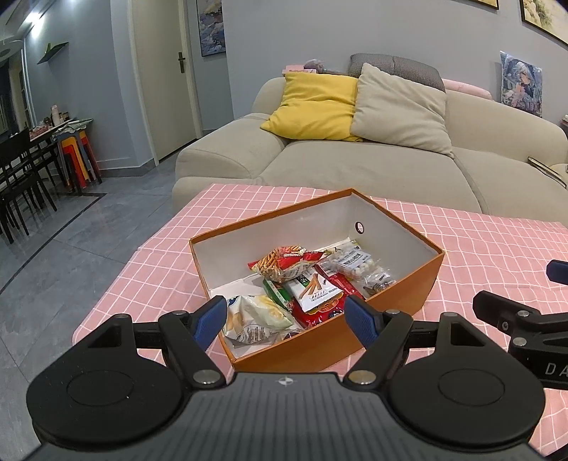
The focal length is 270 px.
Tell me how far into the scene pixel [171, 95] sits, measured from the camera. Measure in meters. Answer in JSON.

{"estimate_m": 2.260}

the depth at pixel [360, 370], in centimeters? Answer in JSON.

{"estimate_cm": 6.3}

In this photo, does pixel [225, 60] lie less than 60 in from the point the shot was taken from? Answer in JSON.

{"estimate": false}

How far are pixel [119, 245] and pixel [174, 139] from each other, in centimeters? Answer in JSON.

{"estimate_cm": 163.8}

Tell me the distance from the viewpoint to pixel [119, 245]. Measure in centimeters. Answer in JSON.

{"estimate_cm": 123.4}

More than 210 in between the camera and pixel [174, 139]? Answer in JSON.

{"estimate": false}

